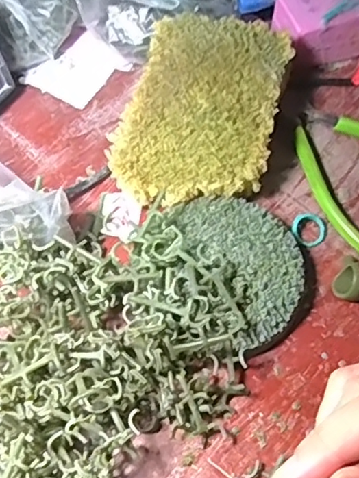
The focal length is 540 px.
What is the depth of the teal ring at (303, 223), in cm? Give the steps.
Endpoints: (290, 230), (327, 230)
Real size ≈ 2.4 cm
Size in pixels = 327 - 290 = 37 px
Depth = focal length × real size / size in pixels = 540 × 2.4 / 37 = 35.0 cm
